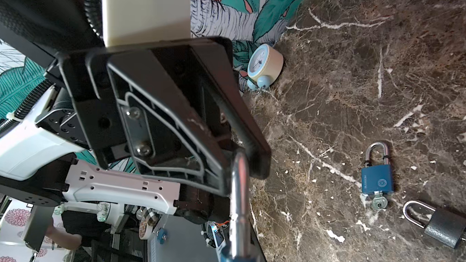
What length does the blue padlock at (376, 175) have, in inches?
It's 2.9 inches long.
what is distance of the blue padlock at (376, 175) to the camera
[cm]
It's about 31.3 centimeters away.
